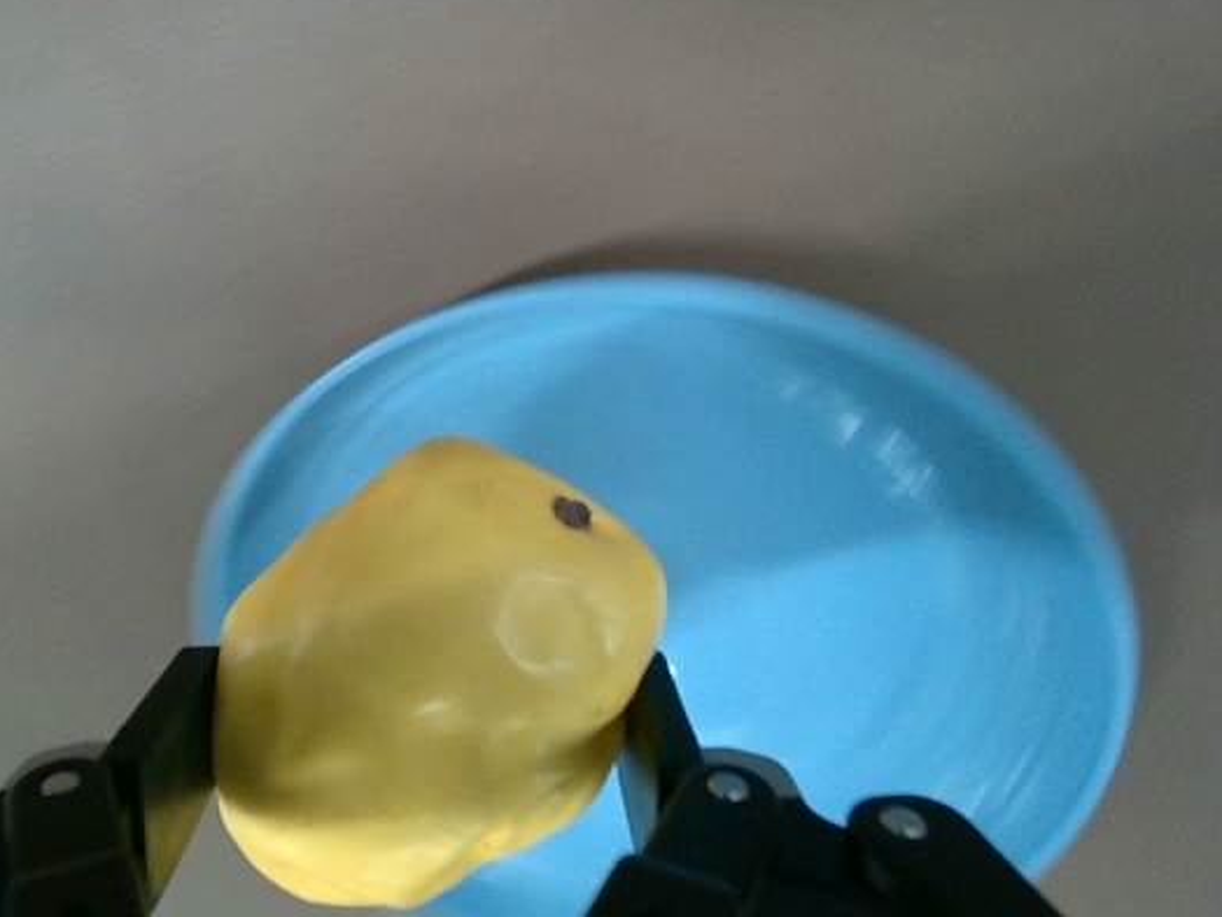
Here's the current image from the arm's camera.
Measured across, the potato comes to 3.0 in.
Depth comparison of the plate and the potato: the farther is the plate.
